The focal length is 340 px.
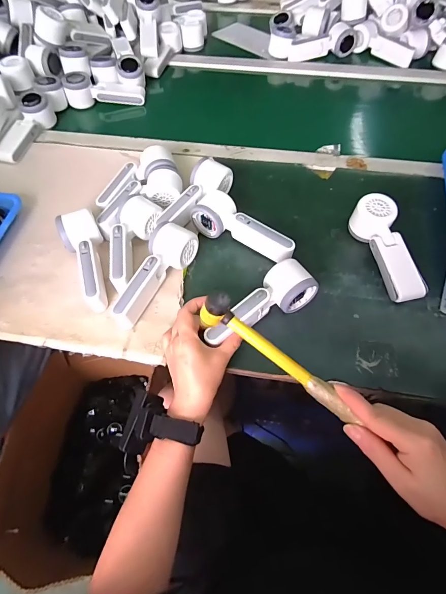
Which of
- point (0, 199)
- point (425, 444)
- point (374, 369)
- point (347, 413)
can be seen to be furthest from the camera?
point (0, 199)

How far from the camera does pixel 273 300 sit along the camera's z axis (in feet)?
1.475

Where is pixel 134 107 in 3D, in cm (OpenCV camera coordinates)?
(-19.9, -42.9, 75.7)

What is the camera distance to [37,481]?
76.8 centimetres

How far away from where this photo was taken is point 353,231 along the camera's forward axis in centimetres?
52.9

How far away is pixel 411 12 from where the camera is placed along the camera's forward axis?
0.802m

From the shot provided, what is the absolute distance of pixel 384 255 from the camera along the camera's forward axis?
0.485 meters

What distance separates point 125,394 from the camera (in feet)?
3.227

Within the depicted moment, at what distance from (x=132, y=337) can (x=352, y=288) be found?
32.1 centimetres

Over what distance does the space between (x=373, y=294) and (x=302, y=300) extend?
106 mm

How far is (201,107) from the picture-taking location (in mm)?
942

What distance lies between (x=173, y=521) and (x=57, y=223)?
41.9 centimetres

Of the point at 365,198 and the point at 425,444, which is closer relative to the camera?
the point at 425,444

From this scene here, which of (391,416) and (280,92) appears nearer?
(391,416)

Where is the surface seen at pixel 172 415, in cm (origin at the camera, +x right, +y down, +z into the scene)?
(-5.7, 13.4, 37.8)

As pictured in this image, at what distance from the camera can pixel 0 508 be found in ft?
2.054

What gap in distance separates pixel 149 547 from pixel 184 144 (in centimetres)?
64.2

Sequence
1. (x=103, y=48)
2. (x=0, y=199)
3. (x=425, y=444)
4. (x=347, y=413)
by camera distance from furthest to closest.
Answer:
(x=103, y=48) > (x=0, y=199) > (x=347, y=413) > (x=425, y=444)

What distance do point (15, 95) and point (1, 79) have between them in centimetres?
4.3

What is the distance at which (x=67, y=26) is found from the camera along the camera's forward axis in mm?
724

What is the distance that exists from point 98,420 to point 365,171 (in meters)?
0.893

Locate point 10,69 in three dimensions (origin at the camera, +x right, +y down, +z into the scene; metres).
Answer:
(-0.439, -0.470, 0.693)

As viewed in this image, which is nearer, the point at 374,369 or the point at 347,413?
the point at 347,413
